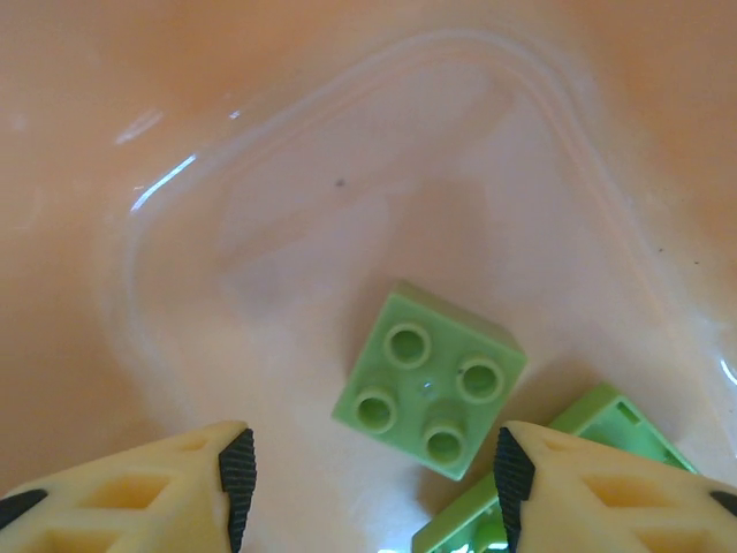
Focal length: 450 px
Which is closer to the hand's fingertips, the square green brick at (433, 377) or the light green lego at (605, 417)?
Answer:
the square green brick
